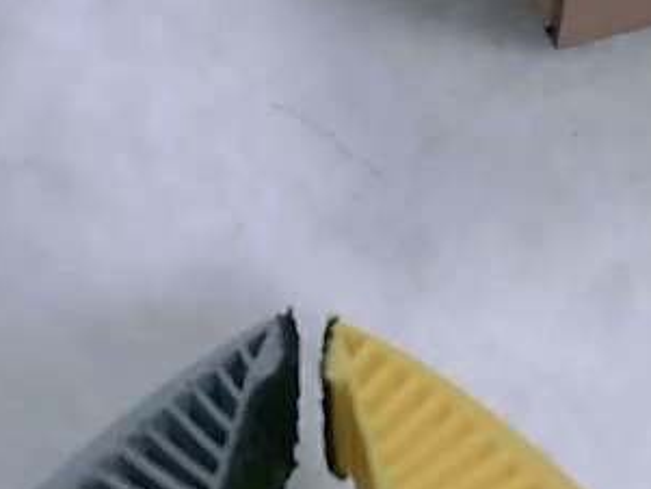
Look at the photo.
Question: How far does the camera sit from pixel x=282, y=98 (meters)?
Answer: 0.13 m

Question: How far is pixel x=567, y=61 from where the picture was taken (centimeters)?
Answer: 13 cm

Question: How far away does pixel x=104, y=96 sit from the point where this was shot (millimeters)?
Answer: 137 mm

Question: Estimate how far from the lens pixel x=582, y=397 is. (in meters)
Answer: 0.13 m

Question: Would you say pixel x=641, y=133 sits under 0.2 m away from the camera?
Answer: Yes

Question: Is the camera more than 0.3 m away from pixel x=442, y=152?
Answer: No

